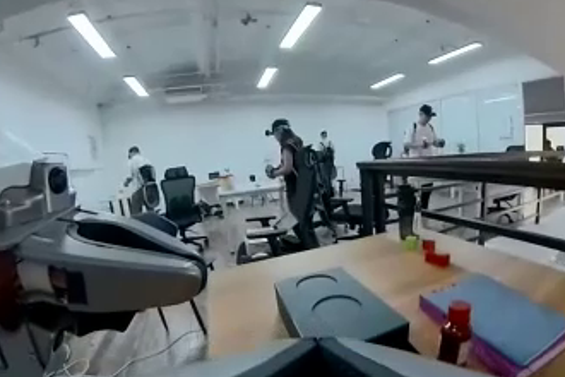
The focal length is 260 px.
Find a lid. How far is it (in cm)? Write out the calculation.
Pixel: (339, 305)
Edge pixels: (276, 298), (396, 310)
Size in pixels = sqrt((396 - 276)^2 + (310 - 298)^2) = 121 px
True size: about 20.4 cm
Distance = focal length * true size / size in pixels = 260 * 20.4 / 121 = 43.8 cm
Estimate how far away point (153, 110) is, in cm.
501.9
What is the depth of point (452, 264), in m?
0.65
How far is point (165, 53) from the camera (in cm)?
383.5
